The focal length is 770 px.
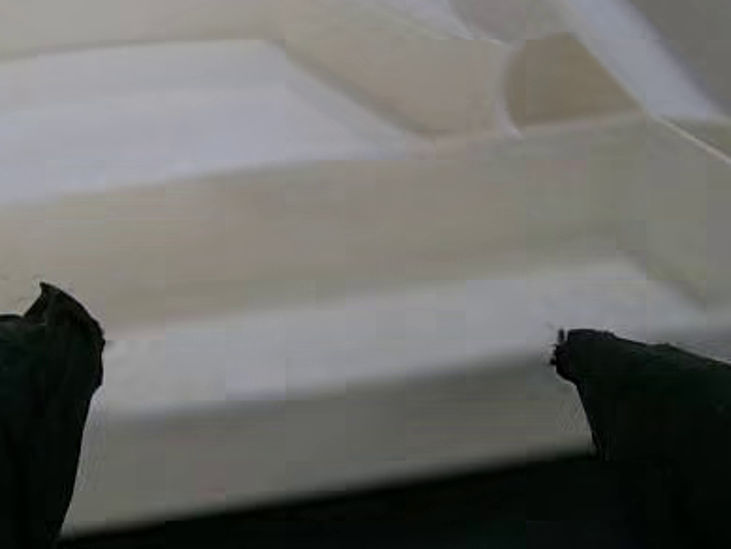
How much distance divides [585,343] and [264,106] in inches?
4.96

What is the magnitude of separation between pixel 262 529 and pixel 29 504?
5.7 centimetres

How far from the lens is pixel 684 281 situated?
6.31 inches

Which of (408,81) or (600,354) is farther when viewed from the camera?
(408,81)

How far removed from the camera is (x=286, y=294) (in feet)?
0.483

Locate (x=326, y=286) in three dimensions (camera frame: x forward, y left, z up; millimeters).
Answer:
(150, 8, -2)

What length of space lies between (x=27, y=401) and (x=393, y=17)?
0.507ft

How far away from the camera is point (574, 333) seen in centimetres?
10.7

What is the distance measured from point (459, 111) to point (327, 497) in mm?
106

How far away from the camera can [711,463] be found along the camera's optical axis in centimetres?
7.6

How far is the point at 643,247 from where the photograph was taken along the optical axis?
0.542 feet

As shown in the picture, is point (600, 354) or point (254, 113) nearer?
point (600, 354)

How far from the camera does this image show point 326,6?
0.213 m

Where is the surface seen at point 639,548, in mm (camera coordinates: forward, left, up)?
(90, -30, -31)

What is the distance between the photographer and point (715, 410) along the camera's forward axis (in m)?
0.076

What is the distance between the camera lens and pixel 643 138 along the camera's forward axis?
15.9cm

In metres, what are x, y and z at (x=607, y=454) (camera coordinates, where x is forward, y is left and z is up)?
(0.095, -0.029, -0.022)

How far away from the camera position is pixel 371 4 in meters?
0.204

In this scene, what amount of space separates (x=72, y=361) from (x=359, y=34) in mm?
149
